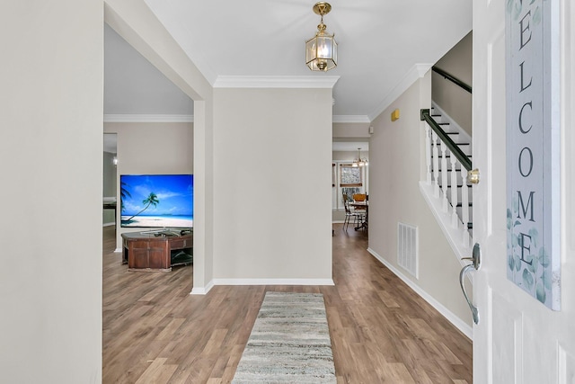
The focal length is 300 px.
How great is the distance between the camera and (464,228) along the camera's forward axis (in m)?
2.53

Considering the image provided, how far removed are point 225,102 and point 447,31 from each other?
97.2 inches

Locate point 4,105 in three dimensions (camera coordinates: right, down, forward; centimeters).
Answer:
(-100, -30, 104)

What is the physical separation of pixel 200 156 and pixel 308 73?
5.21 ft

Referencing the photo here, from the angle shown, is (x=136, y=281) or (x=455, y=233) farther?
(x=136, y=281)

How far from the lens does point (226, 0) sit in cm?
221

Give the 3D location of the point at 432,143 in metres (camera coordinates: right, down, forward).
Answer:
(1.71, -0.57, 3.47)

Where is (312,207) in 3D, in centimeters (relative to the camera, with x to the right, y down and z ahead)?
(31, 19, 368)

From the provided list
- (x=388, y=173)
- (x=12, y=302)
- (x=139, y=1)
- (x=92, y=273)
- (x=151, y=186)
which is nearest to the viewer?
(x=12, y=302)

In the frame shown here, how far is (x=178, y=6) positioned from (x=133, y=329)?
2.66m

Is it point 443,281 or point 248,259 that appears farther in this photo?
point 248,259

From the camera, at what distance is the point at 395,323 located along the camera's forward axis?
261cm

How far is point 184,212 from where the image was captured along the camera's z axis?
17.3ft

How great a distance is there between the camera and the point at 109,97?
4492 mm

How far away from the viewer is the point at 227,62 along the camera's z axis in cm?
321

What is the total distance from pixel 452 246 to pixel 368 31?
204 cm

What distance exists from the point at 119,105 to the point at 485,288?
18.2 ft

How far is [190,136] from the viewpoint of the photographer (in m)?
5.50

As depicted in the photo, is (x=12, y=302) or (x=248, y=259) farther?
(x=248, y=259)

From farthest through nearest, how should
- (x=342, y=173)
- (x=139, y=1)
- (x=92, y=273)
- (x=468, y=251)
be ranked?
1. (x=342, y=173)
2. (x=468, y=251)
3. (x=139, y=1)
4. (x=92, y=273)

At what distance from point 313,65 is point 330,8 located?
0.41 m

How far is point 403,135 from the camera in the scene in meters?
3.80

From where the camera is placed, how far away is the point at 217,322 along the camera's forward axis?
2668 millimetres
